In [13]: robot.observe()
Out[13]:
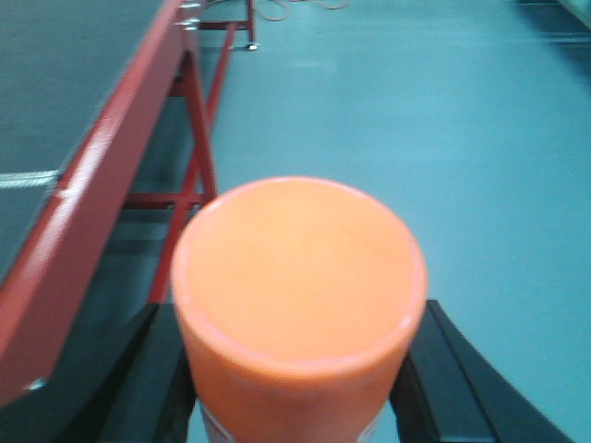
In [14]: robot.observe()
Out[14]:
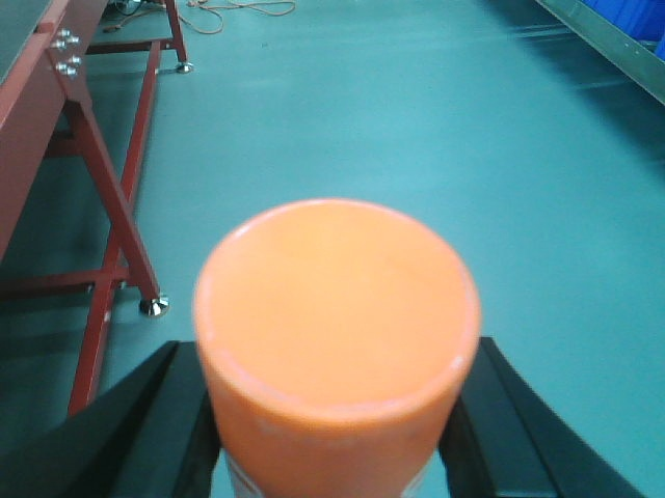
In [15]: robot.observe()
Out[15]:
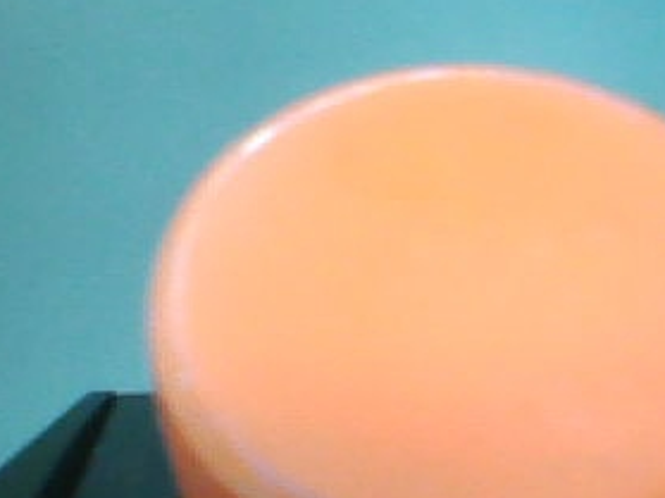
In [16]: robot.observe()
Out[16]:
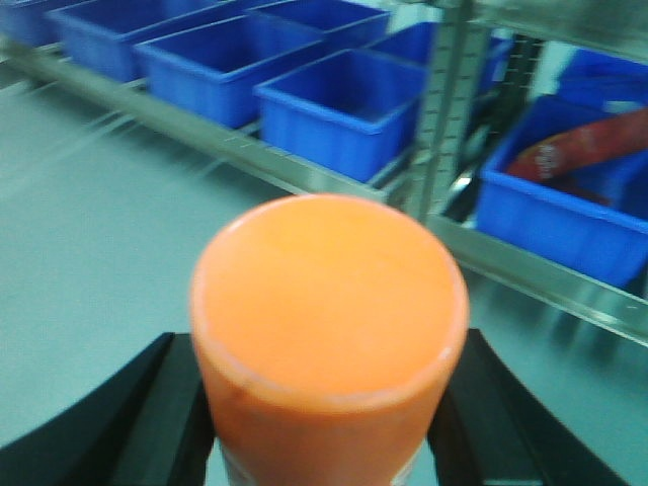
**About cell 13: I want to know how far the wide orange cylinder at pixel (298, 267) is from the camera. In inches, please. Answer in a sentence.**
The depth is 4.0 inches.

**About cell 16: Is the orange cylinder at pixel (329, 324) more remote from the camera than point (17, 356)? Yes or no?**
No.

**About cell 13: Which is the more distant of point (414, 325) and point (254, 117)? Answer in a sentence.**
I'd go with point (254, 117).

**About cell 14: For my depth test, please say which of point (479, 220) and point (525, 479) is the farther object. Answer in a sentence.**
The farther one is point (479, 220).

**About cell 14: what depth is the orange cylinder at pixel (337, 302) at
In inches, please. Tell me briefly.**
3.9 inches, roughly.

